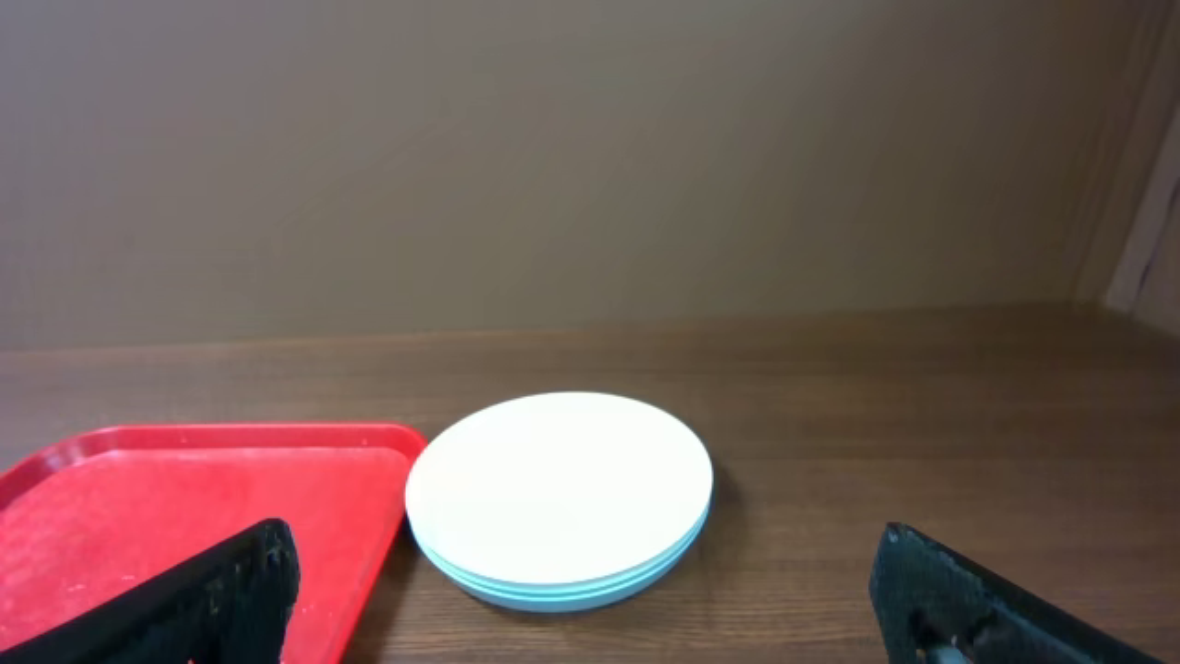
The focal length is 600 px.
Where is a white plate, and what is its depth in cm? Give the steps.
Position in the image: (559, 487)
Opposite edges: (408, 488), (710, 488)
Apparent size = 710 - 408 = 302 px
Real size ≈ 17.5 cm
Depth = focal length × real size / apparent size = 600 × 17.5 / 302 = 34.8 cm
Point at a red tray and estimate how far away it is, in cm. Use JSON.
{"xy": [129, 497], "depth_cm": 39.8}
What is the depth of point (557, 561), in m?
0.31
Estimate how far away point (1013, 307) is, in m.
0.61
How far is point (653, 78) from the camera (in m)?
0.53
